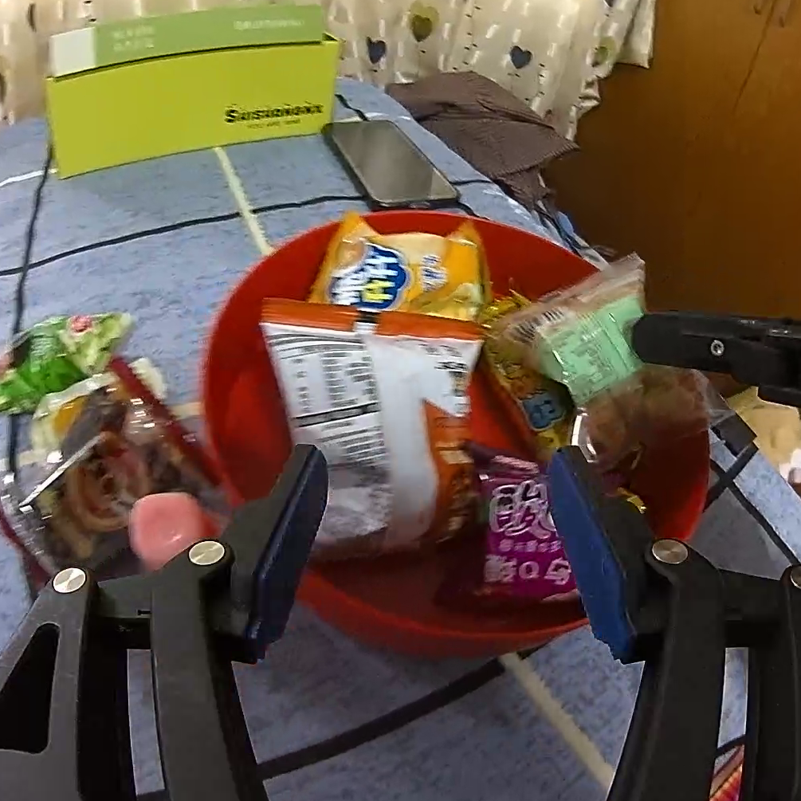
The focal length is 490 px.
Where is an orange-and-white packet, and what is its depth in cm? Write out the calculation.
Location: (371, 388)
Edges: (290, 428), (467, 434)
Size in pixels = √((467 - 290)² + (434 - 428)²) = 177 px
Real size ≈ 6.1 cm
Distance = focal length × real size / size in pixels = 490 × 6.1 / 177 = 16.9 cm
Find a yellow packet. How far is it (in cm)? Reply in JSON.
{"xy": [425, 273], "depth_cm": 20.8}
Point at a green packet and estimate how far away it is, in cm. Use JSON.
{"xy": [53, 355], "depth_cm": 17.9}
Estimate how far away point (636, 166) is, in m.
0.938
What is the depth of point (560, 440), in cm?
20.2
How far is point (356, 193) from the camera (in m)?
0.370
